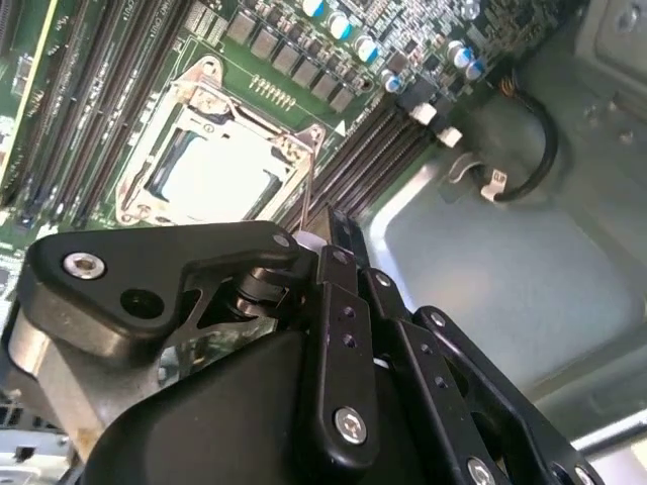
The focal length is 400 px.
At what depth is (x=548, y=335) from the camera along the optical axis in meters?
0.144

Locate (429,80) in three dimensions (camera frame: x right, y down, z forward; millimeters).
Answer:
(50, -76, 186)

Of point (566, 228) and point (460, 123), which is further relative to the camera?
point (460, 123)

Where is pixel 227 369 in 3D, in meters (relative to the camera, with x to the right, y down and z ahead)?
(-0.017, 0.022, 0.070)

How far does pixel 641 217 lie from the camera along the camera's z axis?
13.0 cm

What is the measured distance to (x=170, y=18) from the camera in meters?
0.149

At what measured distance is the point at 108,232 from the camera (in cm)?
7.6

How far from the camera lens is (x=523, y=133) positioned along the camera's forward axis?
0.177 meters

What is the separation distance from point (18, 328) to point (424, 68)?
6.98 inches

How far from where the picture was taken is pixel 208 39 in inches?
6.21

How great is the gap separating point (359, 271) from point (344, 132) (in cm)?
9.7

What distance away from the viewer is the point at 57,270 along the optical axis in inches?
2.46

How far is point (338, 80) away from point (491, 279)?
110 millimetres

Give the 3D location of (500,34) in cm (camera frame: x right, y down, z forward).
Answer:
(8.0, -9.3, 17.7)

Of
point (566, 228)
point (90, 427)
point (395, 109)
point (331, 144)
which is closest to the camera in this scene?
point (90, 427)

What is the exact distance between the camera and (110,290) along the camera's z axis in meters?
0.065

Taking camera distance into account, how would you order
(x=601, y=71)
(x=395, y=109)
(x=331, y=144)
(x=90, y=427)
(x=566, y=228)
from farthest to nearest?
(x=331, y=144) > (x=395, y=109) > (x=566, y=228) > (x=601, y=71) > (x=90, y=427)

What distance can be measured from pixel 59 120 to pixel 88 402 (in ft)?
0.489

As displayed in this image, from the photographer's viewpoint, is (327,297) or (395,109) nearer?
(327,297)

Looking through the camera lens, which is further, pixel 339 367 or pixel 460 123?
pixel 460 123

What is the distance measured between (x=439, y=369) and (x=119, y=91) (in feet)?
0.531

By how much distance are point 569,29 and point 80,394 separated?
220mm

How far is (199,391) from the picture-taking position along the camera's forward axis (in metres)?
0.063
